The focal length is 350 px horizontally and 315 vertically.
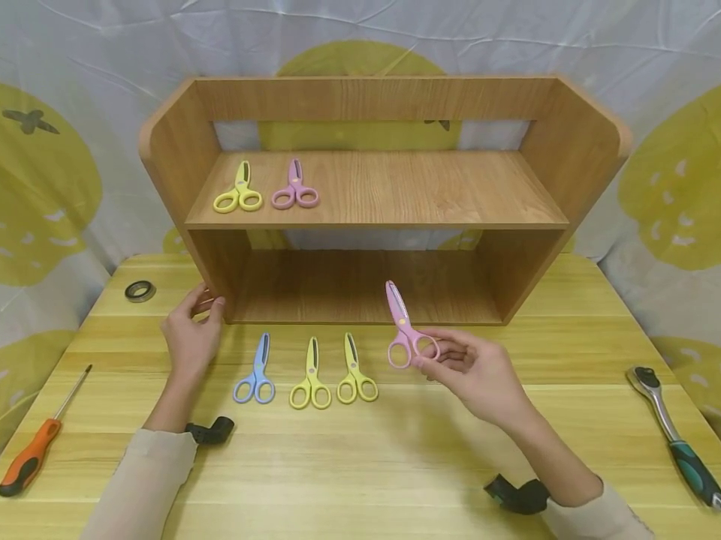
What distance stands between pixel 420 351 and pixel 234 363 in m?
0.32

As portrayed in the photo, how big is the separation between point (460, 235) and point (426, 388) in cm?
34.2

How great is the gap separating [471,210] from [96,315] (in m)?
0.67

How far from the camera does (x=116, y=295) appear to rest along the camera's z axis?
667 millimetres

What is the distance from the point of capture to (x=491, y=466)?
1.600 feet

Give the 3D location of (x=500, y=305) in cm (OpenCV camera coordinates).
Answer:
(25.6, 7.3, 66.8)

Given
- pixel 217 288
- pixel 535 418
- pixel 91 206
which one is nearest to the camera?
pixel 535 418

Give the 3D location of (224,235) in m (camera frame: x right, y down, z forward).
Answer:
(-0.232, -0.065, 0.590)

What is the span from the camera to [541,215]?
0.47m

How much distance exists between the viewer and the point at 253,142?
578 millimetres

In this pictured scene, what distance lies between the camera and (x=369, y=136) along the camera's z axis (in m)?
0.55

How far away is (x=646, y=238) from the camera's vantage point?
66.6cm

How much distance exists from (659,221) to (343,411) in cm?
64.8

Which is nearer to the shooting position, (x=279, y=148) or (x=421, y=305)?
(x=279, y=148)

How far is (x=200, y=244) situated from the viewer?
493 millimetres

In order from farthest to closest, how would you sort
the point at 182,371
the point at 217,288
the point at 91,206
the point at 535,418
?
1. the point at 91,206
2. the point at 217,288
3. the point at 182,371
4. the point at 535,418

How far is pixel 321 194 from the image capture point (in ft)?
1.59

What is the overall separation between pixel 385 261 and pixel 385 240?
0.05 meters

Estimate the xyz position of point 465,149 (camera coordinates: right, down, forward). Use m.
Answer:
(0.170, -0.220, 0.591)

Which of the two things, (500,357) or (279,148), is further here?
(279,148)

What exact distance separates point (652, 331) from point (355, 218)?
598mm

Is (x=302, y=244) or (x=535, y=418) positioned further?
(x=302, y=244)

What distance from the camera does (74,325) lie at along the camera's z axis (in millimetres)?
603
